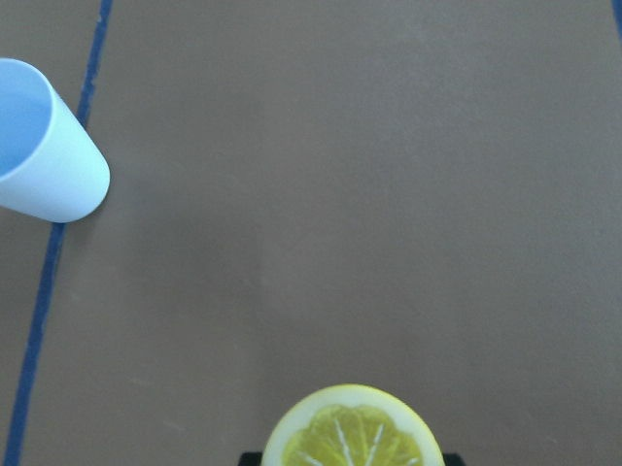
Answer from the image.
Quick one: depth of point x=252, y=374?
26.7 cm
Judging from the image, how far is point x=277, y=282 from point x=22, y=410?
17.0 cm
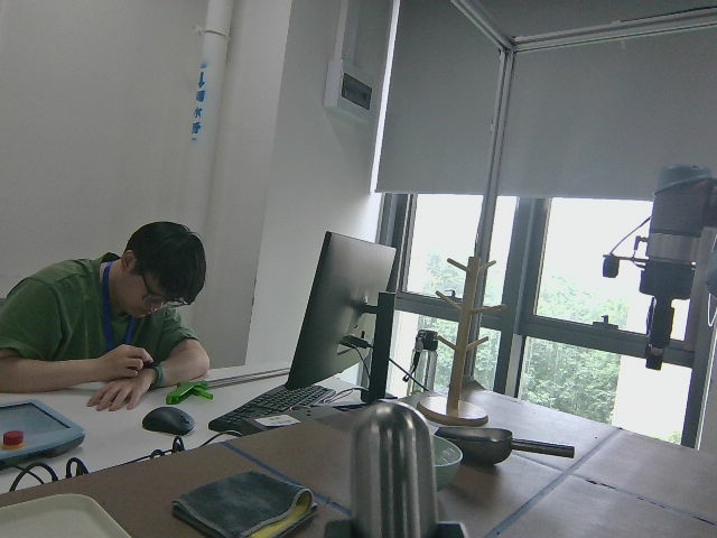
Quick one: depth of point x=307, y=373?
106.0 cm
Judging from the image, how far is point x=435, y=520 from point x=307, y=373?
93.3 cm
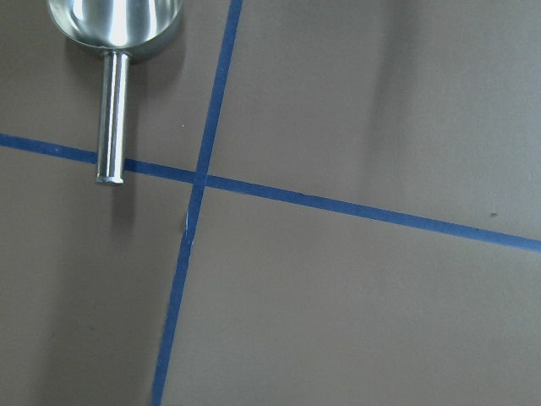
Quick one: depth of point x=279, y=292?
33.0 cm
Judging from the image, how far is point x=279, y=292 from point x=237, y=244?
5.3 cm
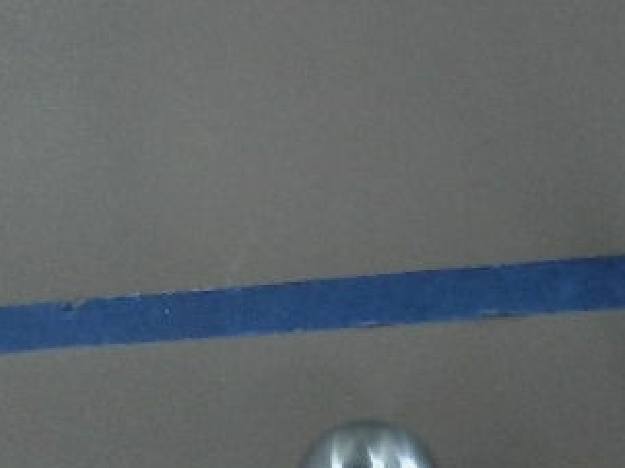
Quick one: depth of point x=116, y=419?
19.4 cm
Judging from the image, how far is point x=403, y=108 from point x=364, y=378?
5.3 cm
